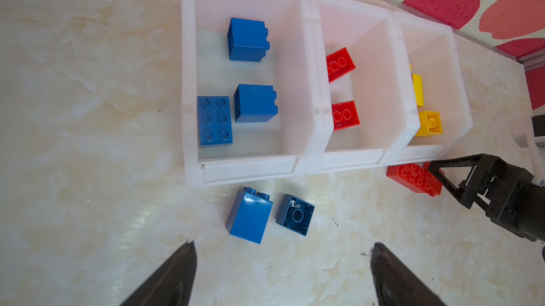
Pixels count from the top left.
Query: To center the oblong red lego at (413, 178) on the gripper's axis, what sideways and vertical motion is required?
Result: 186 mm right, 109 mm down
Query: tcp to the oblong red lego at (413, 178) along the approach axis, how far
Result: 185 mm
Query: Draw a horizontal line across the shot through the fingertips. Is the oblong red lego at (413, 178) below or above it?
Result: above
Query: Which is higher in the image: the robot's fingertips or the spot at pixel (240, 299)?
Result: the robot's fingertips
